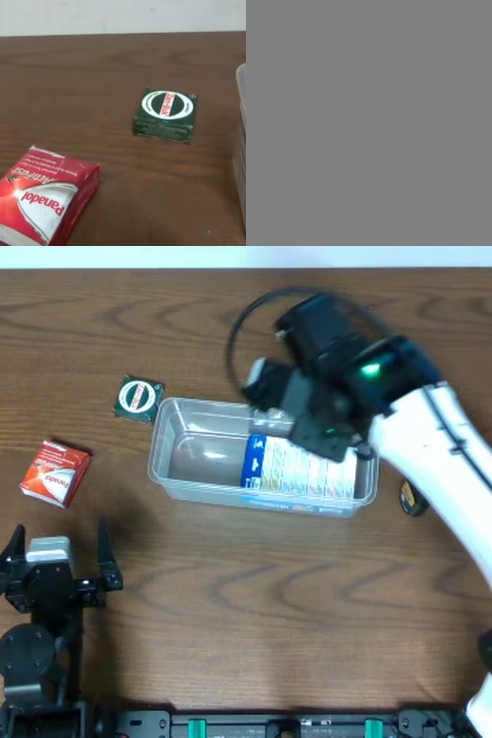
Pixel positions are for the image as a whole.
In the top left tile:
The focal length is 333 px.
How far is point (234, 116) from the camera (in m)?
0.387
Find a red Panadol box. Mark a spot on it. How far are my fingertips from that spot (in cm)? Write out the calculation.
Where the fingertips would meet: pixel (84, 210), depth: about 9.5 cm
Red Panadol box: pixel (39, 216), depth: about 24.7 cm
Ahead = object depth - fingertip depth = 24.7 - 9.5 = 15.2 cm
Right of the fingertips: about -3.5 cm
Down from the fingertips: about 5.8 cm
Distance = sqrt(ahead^2 + right^2 + down^2) = sqrt(15.2^2 + (-3.5)^2 + 5.8^2) = 16.6 cm
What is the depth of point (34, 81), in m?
0.494
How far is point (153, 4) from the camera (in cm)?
57.7
